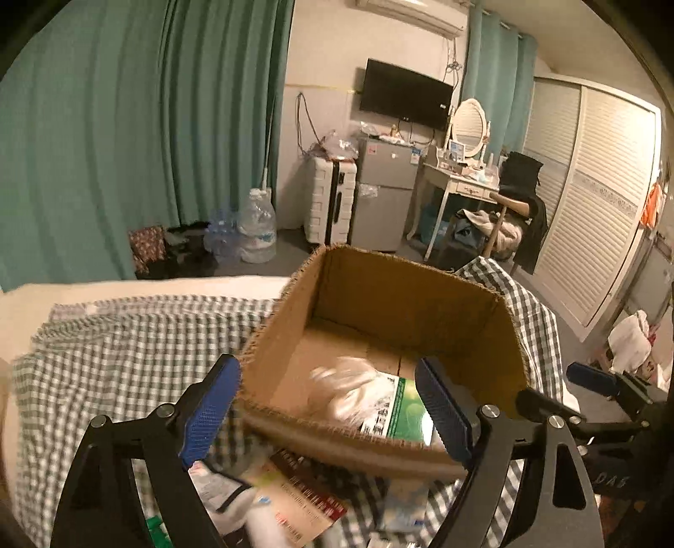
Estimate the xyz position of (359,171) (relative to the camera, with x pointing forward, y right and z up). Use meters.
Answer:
(1.537, 0.203, 0.755)

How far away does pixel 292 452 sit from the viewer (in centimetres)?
24.1

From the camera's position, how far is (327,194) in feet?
5.126

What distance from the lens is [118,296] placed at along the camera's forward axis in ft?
1.318

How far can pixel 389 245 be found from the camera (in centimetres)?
192.2

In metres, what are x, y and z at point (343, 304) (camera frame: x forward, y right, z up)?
(0.394, 0.024, -0.022)

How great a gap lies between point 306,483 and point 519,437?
0.245 meters

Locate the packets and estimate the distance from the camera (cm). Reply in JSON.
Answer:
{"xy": [294, 501], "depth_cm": 20.3}

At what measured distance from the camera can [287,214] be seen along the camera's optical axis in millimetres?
2020

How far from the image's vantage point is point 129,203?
1.244 m

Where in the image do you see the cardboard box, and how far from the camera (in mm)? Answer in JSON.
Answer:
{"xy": [421, 295], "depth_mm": 347}

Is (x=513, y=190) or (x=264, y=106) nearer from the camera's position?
(x=513, y=190)

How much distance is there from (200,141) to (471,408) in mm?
2138

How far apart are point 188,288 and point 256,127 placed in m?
1.685

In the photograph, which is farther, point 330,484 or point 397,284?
point 397,284

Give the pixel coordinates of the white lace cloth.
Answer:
(349, 387)

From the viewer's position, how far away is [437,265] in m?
1.825

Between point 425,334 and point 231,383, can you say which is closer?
point 231,383

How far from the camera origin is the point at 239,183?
1.824 meters

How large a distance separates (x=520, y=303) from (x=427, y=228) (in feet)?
5.716
